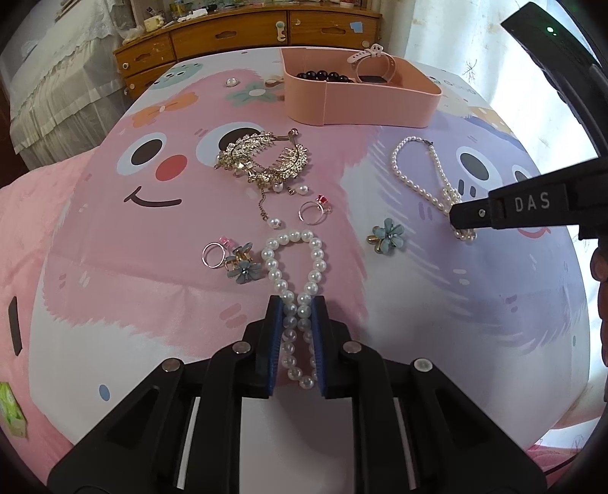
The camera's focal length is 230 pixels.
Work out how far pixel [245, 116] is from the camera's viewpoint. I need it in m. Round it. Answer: 0.22 m
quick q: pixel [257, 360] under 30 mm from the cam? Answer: no
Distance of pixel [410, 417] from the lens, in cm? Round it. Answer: 5 cm
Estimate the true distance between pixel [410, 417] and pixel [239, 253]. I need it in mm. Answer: 129 mm
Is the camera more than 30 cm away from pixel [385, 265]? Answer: no
